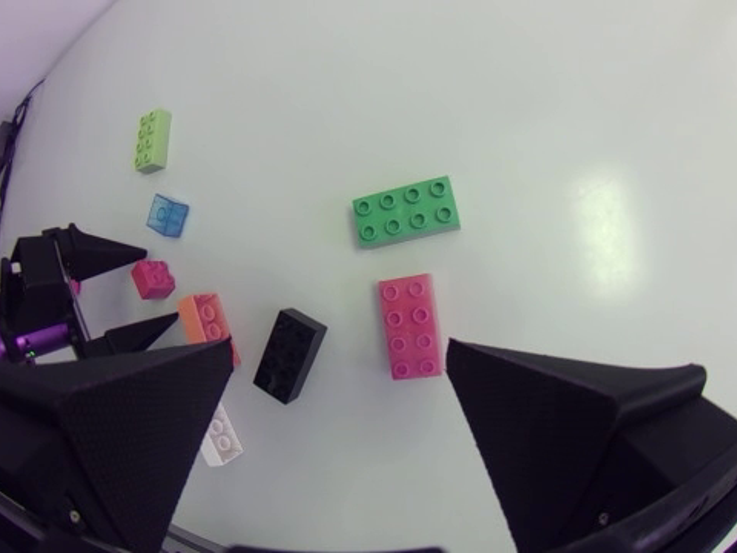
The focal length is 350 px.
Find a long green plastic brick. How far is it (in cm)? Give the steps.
Position in the image: (410, 212)
Edges: (355, 224), (454, 202)
Apparent size = sqrt((454 - 355)**2 + (224 - 202)**2) = 101 px
Real size ~ 6.3 cm
Distance from the camera = focal length * real size / apparent size = 350 * 6.3 / 101 = 21.8 cm
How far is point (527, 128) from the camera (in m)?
0.200
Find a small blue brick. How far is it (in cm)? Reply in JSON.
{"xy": [168, 212], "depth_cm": 28.1}
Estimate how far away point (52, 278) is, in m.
0.188
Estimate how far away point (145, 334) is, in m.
0.235
